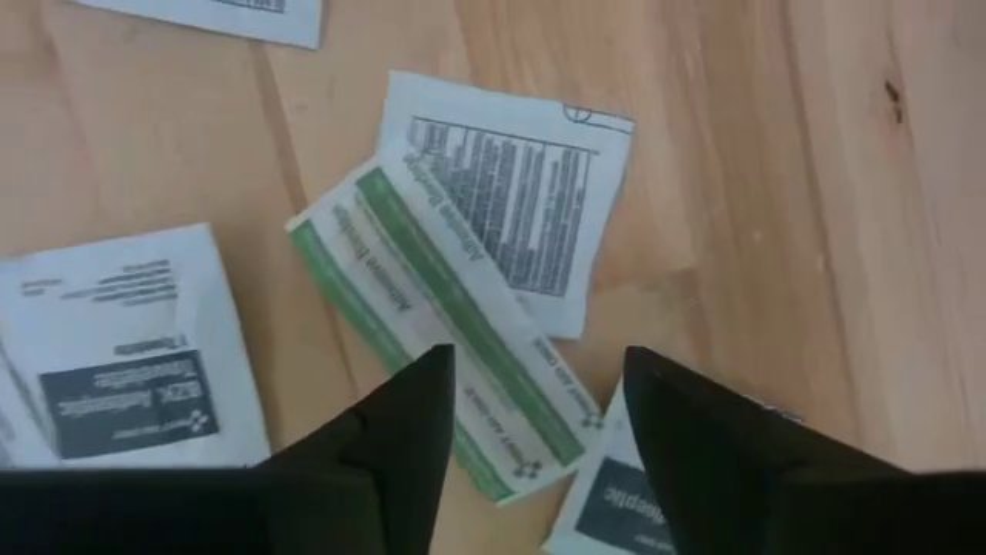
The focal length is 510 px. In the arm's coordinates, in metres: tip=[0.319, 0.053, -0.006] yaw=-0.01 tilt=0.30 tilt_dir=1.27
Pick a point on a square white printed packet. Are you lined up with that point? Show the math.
Square white printed packet: at (516, 195)
Spot straight below the gripper: (547, 353)
Gap right in the picture: about -0.006 m
Gap up in the picture: about 0.037 m
Picture right, in the arm's axes = (cos(yaw), sin(yaw)) = (cos(-0.01), sin(-0.01)) = (1.000, -0.010)
Picture up, in the arm's axes = (-sin(yaw), cos(yaw)) = (0.010, 1.000)
Move = gap right * picture right + gap up * picture up = -0.006 * (1.000, -0.010) + 0.037 * (0.010, 1.000) = (-0.006, 0.037) m
New position = tip + move = (0.319, 0.053) + (-0.006, 0.037) = (0.313, 0.090) m
Length of the move = sqrt((-0.006)^2 + 0.037^2) = 0.037 m
Lined up (within 0.02 m)? 0.037 >= 0.02, so no
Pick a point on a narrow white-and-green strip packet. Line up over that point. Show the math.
Narrow white-and-green strip packet: at (439, 333)
Spot straight below the gripper: (547, 353)
Gap right in the picture: about -0.024 m
Gap up in the picture: about 0.006 m
Picture right, in the arm's axes = (cos(yaw), sin(yaw)) = (cos(-0.01), sin(-0.01)) = (1.000, -0.010)
Picture up, in the arm's axes = (-sin(yaw), cos(yaw)) = (0.010, 1.000)
Move = gap right * picture right + gap up * picture up = -0.024 * (1.000, -0.010) + 0.006 * (0.010, 1.000) = (-0.024, 0.006) m
New position = tip + move = (0.319, 0.053) + (-0.024, 0.006) = (0.295, 0.059) m
Length of the move = sqrt((-0.024)^2 + 0.006^2) = 0.025 m
Lined up before moving (within 0.02 m)? 0.025 >= 0.02, so no
